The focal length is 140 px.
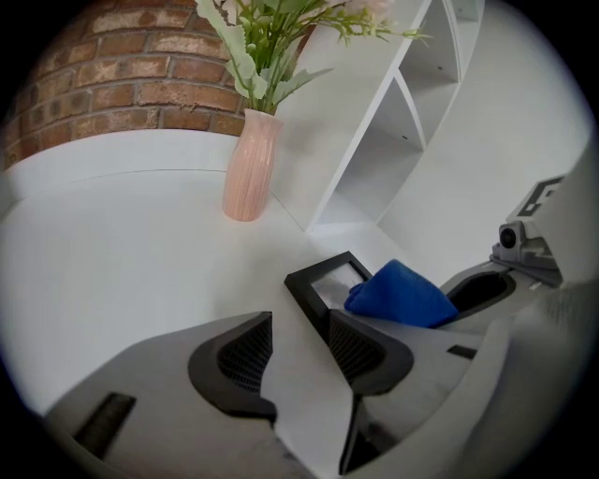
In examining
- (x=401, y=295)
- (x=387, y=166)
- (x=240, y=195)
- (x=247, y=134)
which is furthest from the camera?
(x=387, y=166)

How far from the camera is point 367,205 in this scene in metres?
0.39

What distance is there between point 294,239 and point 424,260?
0.36 m

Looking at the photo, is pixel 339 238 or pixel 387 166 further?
pixel 387 166

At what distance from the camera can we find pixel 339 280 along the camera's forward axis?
6.08 inches

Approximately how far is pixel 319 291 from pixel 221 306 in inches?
3.48

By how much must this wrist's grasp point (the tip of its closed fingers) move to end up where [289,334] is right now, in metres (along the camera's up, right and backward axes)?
(-0.023, -0.016, 0.011)

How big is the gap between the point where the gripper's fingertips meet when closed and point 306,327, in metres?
0.02

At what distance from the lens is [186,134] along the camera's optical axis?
19.3 cm

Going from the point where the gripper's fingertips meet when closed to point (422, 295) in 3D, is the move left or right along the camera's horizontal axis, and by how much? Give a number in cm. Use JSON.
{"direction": "right", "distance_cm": 6.8}

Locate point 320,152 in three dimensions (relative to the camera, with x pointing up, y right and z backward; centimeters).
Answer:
(11.8, 2.8, -17.5)

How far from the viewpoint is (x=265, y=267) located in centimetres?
14.1

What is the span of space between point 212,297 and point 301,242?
0.13m

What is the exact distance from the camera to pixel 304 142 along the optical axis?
0.19 m

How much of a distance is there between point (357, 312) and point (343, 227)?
215 mm

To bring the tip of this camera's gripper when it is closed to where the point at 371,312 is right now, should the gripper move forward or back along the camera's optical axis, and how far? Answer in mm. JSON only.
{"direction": "back", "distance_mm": 37}

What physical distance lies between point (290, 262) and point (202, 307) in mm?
98

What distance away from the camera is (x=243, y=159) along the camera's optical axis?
13.4 cm

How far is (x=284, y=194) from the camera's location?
0.25 metres

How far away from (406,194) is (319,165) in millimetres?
307

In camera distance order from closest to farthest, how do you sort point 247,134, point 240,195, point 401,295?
point 401,295, point 247,134, point 240,195

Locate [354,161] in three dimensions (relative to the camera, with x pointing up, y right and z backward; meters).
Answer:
(0.247, 0.171, -0.399)

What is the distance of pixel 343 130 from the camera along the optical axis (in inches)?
5.62

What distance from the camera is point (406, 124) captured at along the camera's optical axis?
18.1cm

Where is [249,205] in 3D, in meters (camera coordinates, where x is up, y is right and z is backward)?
(0.042, -0.063, -0.167)

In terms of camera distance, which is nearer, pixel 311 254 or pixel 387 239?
pixel 311 254

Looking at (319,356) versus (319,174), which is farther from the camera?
(319,174)
